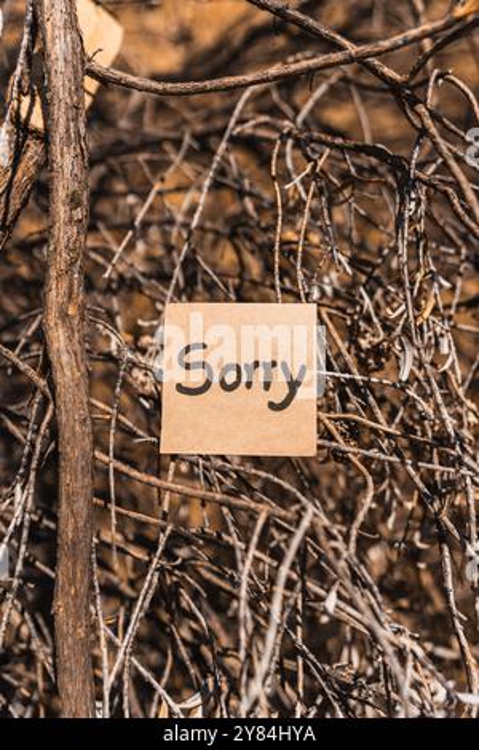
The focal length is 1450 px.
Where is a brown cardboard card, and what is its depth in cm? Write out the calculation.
Location: (238, 380)
Edge pixels: (157, 374), (315, 383)
Apparent size = √((315 − 157)² + (383 − 374)²) = 158 px
Actual size ≈ 7.7 cm
Distance = focal length × actual size / apparent size = 1450 × 7.7 / 158 = 70.7 cm
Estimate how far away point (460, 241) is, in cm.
85.2
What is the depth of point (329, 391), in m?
0.746
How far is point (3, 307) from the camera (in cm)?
92.1
